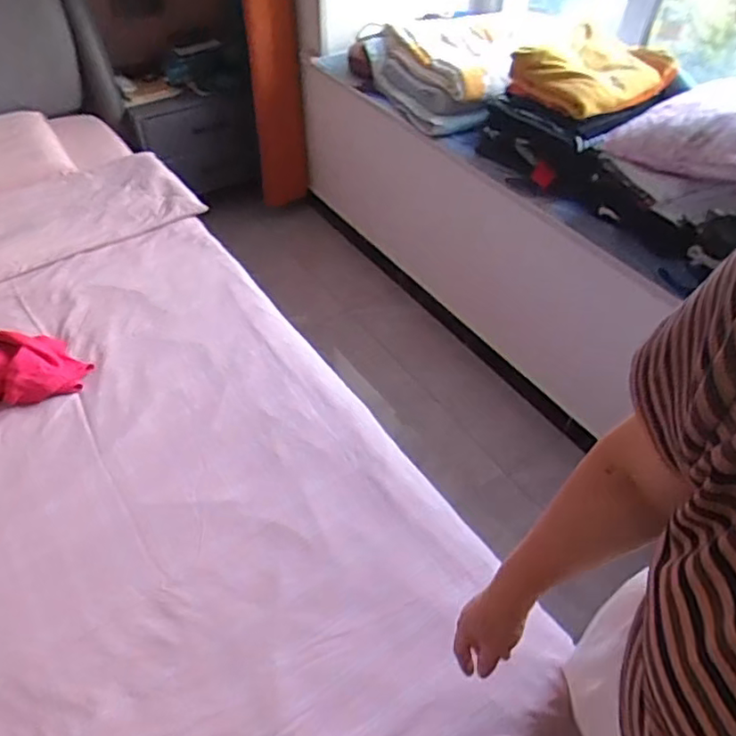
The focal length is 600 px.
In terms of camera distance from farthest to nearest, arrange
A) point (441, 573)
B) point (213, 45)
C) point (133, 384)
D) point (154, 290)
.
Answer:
point (213, 45) > point (154, 290) > point (133, 384) > point (441, 573)

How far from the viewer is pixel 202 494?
3.355 ft

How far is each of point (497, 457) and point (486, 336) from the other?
36.9 centimetres

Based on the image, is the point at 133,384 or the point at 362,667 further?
the point at 133,384

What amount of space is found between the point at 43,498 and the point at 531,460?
1214 mm

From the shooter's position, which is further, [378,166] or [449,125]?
[378,166]

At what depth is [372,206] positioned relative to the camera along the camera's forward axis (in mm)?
2049

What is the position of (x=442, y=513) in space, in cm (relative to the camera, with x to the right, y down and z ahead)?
(12.6, 24.6, 101.5)

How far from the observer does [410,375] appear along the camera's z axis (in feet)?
6.148

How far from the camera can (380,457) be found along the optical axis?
1.082 m

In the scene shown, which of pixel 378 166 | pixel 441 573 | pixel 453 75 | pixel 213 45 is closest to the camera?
pixel 441 573

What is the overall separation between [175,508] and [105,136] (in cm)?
152.3

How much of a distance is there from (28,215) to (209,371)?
771mm

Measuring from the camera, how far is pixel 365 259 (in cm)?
232.3

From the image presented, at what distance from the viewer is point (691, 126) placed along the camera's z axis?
1170 millimetres

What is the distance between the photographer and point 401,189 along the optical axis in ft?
6.054

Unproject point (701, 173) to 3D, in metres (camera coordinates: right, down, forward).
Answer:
(0.646, -0.377, 1.162)

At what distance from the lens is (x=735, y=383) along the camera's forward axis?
253 mm

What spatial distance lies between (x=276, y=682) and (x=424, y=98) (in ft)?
4.665

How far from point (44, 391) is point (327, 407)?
553 mm

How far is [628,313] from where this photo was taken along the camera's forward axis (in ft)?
4.536

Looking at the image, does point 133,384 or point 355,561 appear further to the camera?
point 133,384

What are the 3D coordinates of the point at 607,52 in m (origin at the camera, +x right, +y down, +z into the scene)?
(0.545, -0.720, 1.368)
